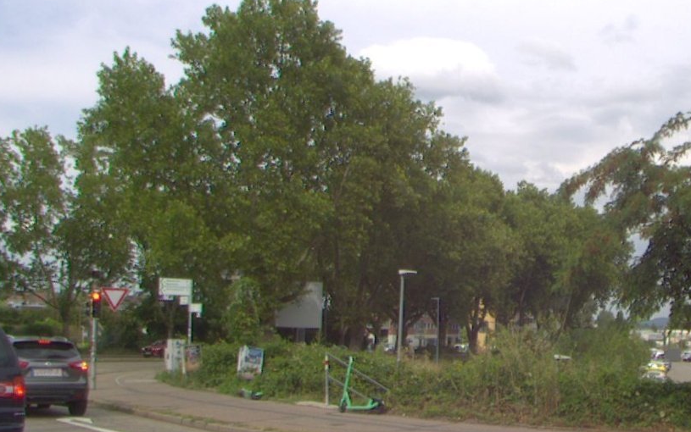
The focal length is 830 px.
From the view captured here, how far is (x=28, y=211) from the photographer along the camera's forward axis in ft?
205

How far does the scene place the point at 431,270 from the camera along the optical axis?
55538mm

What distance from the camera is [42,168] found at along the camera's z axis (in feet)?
221

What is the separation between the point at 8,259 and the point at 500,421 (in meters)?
55.1

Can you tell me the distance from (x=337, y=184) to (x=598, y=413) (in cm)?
4523

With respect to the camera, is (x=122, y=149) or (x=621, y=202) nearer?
(x=621, y=202)

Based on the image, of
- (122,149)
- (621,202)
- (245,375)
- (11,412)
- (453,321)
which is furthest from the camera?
(453,321)

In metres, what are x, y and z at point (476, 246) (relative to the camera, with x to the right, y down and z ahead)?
(9.19, 2.02, 57.77)

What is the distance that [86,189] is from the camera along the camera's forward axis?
66.5 meters

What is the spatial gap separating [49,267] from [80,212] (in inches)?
213

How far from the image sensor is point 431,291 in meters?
57.9

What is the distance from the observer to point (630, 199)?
1170cm

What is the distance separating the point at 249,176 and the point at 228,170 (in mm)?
4513

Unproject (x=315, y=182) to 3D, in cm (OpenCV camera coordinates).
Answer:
(-154, -176, 4911)

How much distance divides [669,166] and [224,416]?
31.7 feet

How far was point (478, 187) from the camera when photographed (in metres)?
78.4

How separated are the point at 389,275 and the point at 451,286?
5990mm

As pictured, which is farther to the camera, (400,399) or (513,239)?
(513,239)

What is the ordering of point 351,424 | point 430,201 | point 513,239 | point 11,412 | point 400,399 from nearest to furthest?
point 11,412 → point 351,424 → point 400,399 → point 430,201 → point 513,239

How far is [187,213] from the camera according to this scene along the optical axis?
42.6 metres

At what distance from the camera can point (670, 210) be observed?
516 inches

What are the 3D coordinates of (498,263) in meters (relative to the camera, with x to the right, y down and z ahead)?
(13.19, 3.85, 70.94)
